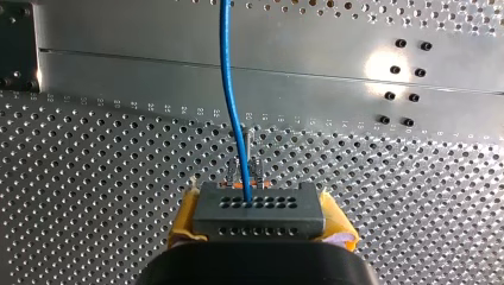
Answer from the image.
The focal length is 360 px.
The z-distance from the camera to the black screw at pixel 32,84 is 16 in.
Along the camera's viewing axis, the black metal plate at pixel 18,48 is 16 in out.
